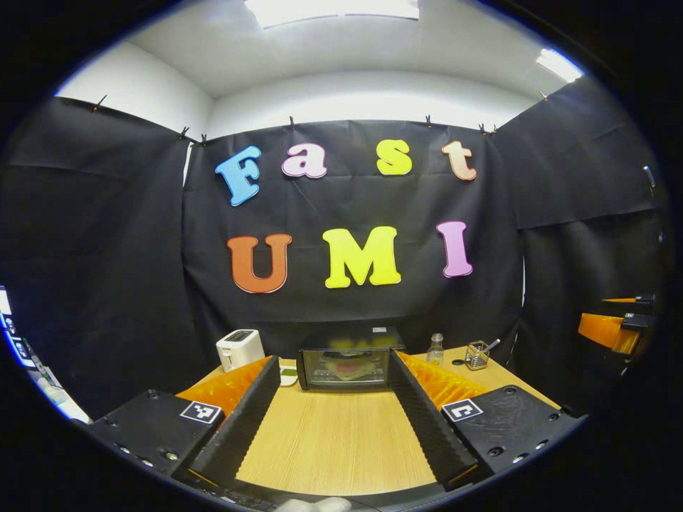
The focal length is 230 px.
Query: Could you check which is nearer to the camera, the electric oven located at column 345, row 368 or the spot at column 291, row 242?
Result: The electric oven located at column 345, row 368.
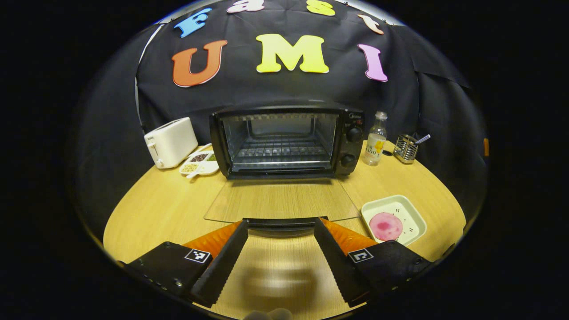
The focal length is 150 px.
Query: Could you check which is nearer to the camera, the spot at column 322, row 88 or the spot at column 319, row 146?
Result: The spot at column 319, row 146.
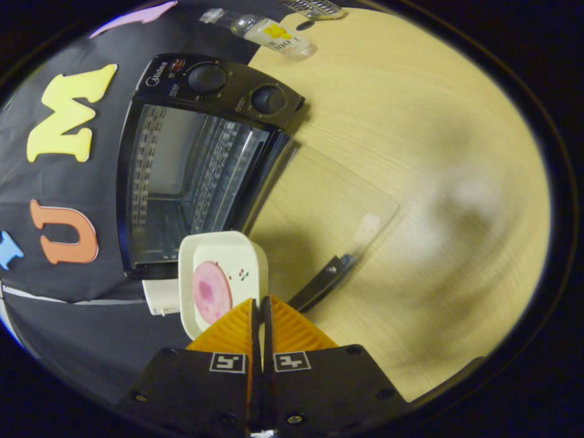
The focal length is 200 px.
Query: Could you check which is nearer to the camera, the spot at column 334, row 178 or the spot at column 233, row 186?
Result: The spot at column 334, row 178.
